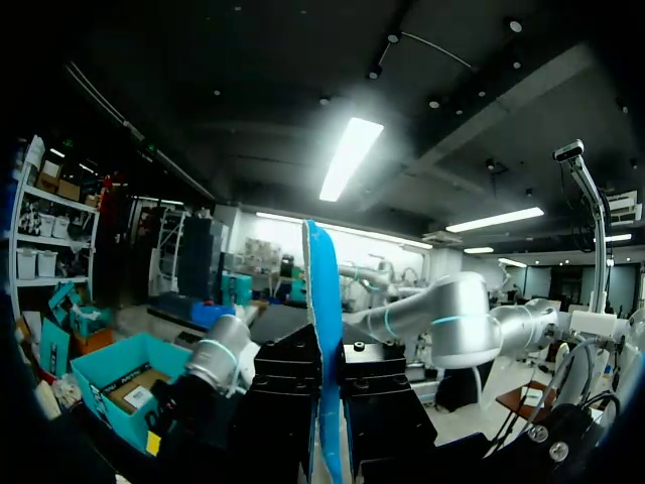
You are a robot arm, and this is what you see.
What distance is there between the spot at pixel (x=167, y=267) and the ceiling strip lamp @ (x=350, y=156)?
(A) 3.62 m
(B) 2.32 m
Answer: A
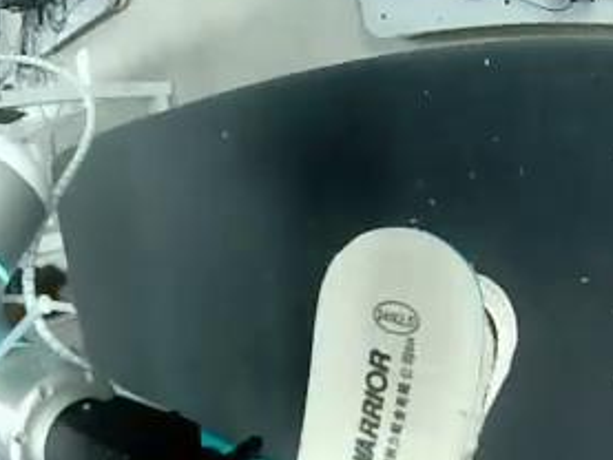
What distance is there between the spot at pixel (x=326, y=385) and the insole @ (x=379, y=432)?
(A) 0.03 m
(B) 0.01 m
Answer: A
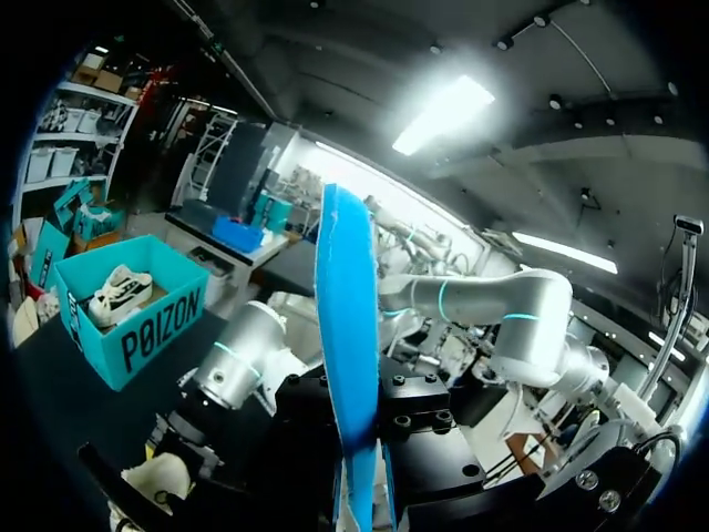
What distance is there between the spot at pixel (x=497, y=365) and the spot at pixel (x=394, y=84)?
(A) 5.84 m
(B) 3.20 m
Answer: B
